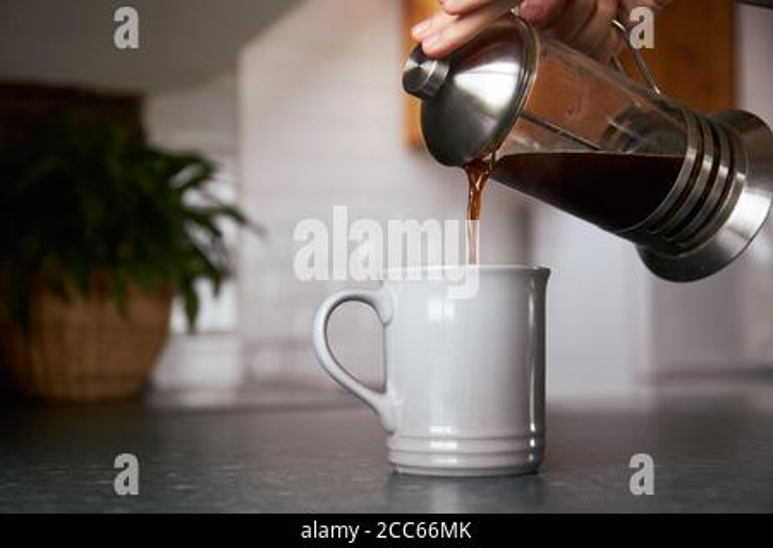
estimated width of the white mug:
9.6 centimeters.
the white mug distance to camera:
80.6 centimeters.
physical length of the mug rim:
8.4 centimeters.
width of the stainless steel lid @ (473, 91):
8.3 centimeters.
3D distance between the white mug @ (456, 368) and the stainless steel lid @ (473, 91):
14.5 centimeters.
